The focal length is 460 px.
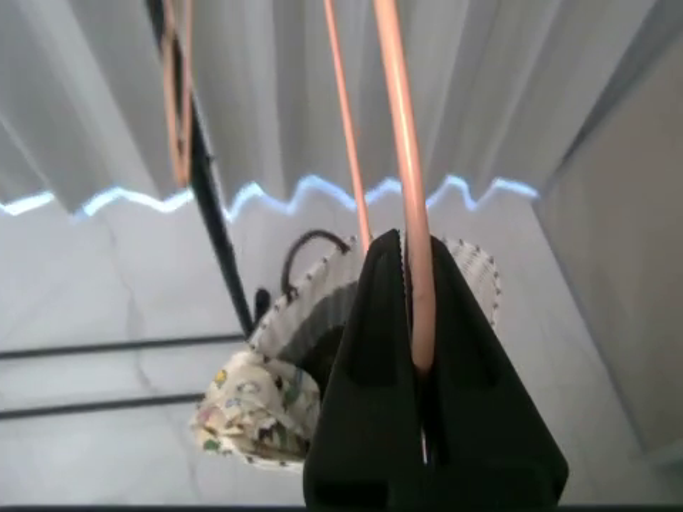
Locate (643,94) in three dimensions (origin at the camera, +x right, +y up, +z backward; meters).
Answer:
(0.730, 0.391, -1.060)

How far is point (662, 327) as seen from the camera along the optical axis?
1.021 meters

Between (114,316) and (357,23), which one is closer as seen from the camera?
(357,23)

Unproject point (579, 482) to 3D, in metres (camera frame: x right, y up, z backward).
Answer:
(0.560, -0.534, -1.041)

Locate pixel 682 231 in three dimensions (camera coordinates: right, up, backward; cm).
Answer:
(75.5, 5.5, -96.9)

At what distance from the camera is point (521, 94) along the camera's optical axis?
3.748ft

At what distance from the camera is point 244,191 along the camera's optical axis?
1372mm

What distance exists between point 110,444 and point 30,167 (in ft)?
2.520

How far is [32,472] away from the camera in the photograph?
988mm

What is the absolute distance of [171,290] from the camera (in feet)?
4.044

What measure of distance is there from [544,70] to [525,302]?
0.616 m

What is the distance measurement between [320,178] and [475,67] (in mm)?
546

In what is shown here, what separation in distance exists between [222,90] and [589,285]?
3.579 ft

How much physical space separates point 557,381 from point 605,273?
31.7 cm

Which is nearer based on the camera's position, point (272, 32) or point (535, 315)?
point (272, 32)

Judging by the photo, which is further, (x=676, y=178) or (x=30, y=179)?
(x=30, y=179)

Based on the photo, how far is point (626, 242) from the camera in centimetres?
112.0

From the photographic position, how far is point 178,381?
1111mm

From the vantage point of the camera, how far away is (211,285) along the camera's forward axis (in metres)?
1.249

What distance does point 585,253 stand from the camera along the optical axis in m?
1.259

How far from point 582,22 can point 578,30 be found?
21 mm
